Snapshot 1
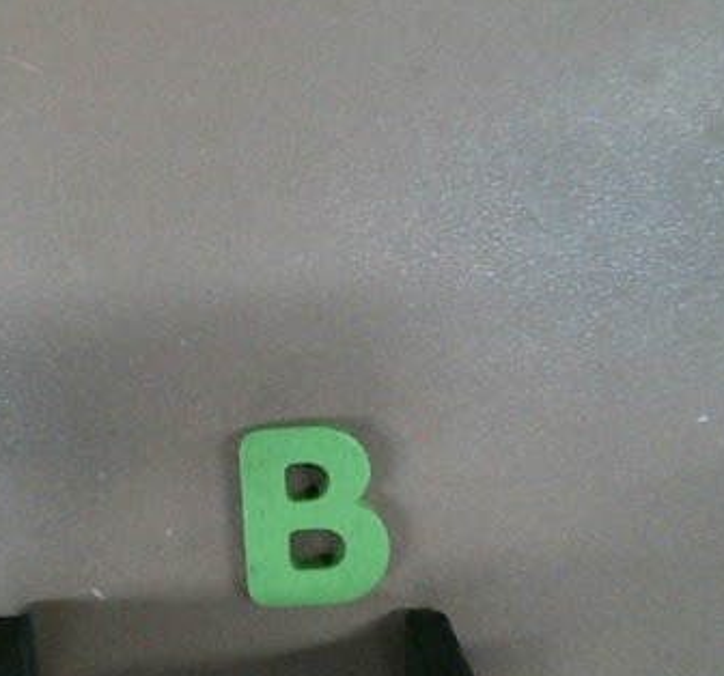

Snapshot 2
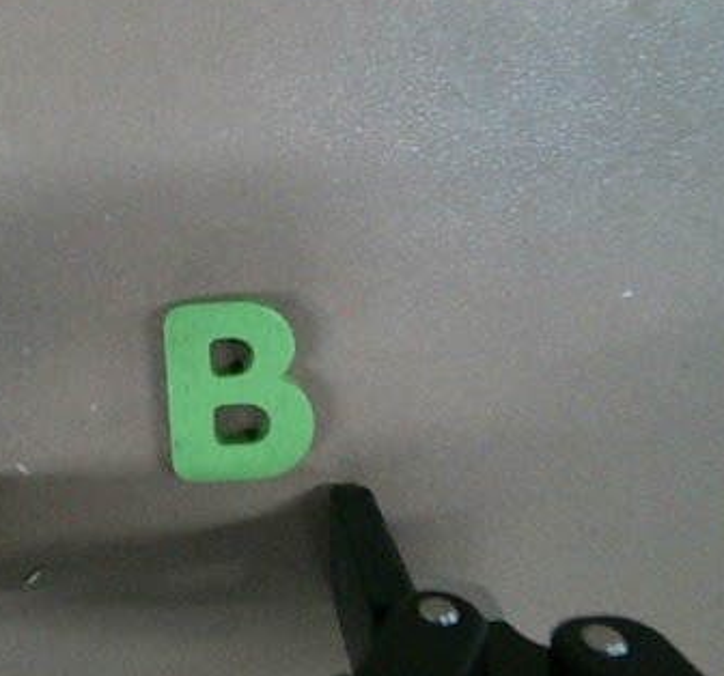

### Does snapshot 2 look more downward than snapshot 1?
yes

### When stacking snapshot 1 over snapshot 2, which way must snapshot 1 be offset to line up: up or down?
up

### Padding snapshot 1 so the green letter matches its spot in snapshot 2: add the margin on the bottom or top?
bottom

